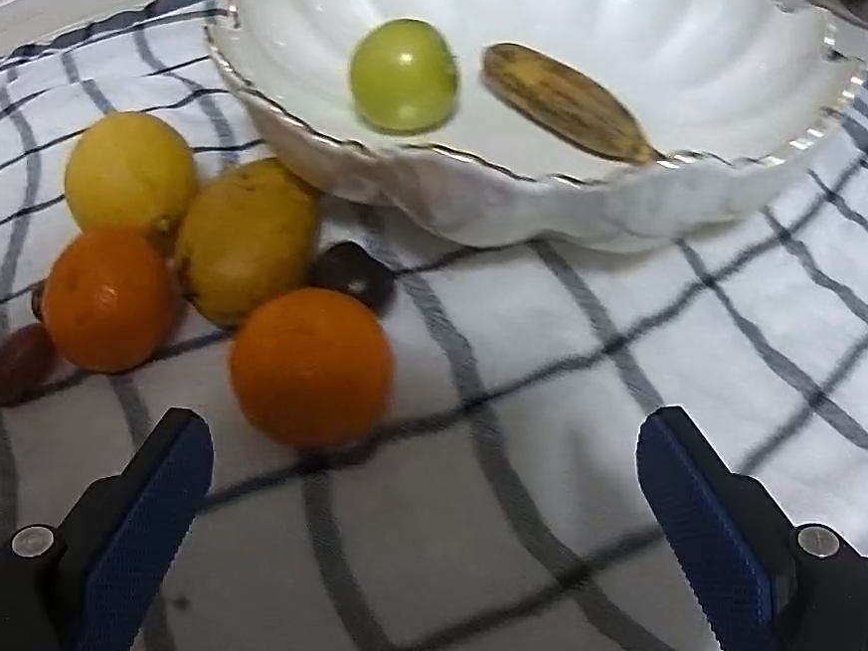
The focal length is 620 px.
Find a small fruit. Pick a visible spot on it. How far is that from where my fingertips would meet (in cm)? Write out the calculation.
Where the fingertips would meet: at (428, 413), depth ≈ 12.9 cm
Small fruit: at (312, 357), depth ≈ 15.5 cm
Ahead = object depth − fingertip depth = 15.5 − 12.9 = 2.6 cm
Right of the fingertips ≈ -3.0 cm
Down from the fingertips ≈ -0.7 cm
Total distance = √(ahead² + right² + down²) = √(2.6² + (-3.0)² + (-0.7)²) = 4.0 cm
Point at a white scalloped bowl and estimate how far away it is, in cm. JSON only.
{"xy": [738, 82], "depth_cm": 27.7}
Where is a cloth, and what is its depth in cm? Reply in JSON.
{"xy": [428, 635], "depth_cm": 12.9}
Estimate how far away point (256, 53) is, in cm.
25.2
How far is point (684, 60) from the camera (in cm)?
30.8
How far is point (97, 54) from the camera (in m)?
0.36
